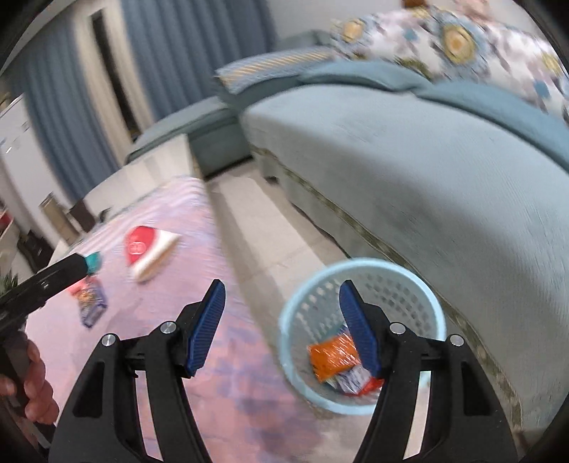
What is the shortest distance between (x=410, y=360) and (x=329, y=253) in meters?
0.702

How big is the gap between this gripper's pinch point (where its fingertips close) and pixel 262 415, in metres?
0.113

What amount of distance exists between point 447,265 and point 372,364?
0.339 metres

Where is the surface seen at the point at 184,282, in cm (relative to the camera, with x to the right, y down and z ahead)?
(-12.5, 6.4, 24.9)

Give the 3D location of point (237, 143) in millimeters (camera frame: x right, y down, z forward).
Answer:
(-295, -551, 1286)

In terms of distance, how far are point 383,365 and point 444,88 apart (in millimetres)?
743

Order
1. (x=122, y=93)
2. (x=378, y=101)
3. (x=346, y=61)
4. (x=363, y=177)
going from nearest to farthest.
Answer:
1. (x=363, y=177)
2. (x=378, y=101)
3. (x=346, y=61)
4. (x=122, y=93)

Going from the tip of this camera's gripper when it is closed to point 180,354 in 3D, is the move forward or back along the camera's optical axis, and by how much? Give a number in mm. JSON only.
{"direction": "back", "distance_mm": 64}

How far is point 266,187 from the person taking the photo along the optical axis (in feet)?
3.736

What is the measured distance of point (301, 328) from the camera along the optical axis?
0.389 metres

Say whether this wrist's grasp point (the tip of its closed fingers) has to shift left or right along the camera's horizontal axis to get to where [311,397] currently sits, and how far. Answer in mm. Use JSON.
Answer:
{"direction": "right", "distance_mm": 37}

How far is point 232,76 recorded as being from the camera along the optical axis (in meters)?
0.875

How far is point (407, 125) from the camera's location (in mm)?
385

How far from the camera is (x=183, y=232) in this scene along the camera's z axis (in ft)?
1.051

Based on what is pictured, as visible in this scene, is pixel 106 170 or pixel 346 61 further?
pixel 106 170

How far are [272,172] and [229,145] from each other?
0.449m

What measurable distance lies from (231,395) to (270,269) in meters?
0.616

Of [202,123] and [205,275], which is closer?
[205,275]

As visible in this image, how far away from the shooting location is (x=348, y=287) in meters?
0.110

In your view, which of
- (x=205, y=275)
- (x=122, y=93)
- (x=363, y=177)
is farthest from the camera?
(x=122, y=93)

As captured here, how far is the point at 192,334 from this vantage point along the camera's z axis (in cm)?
7.4

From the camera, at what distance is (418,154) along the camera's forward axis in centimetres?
31.7

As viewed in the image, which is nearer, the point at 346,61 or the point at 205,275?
the point at 205,275

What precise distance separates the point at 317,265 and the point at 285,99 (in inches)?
26.68

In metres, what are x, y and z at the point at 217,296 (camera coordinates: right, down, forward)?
(-0.034, 0.033, 0.105)

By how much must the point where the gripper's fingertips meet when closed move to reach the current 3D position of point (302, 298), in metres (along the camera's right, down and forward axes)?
(0.032, 0.083, 0.246)

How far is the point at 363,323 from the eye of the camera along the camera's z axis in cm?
8.1
